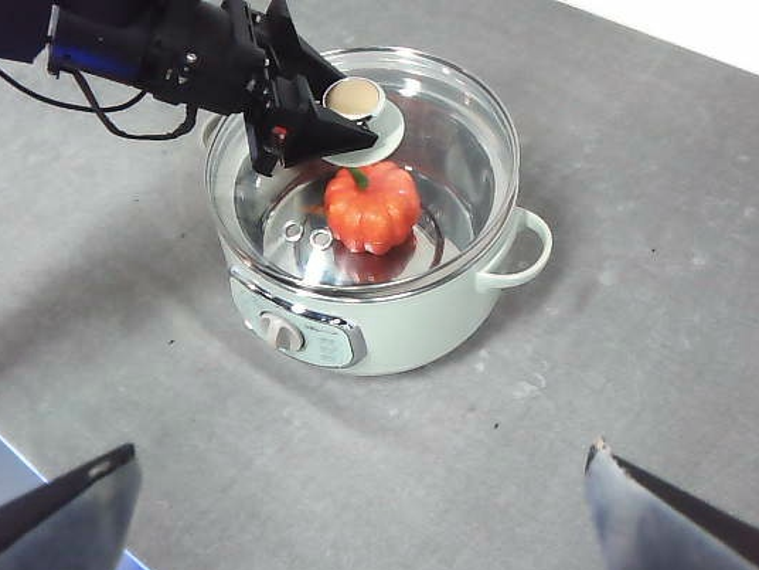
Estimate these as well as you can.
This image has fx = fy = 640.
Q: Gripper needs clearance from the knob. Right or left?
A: Right.
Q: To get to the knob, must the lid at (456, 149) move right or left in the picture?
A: Left.
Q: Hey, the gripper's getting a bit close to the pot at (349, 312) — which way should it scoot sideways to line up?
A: Left.
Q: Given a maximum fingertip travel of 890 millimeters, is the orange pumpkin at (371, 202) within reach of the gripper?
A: Yes.
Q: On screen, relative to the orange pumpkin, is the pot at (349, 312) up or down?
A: Down.
